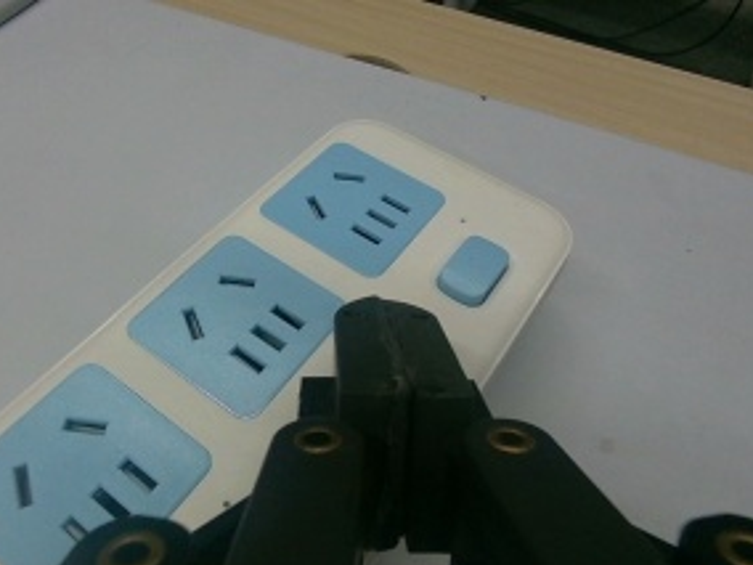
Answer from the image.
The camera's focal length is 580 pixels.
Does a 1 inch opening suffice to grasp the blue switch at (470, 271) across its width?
Yes.
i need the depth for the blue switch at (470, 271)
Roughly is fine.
About 5 inches.
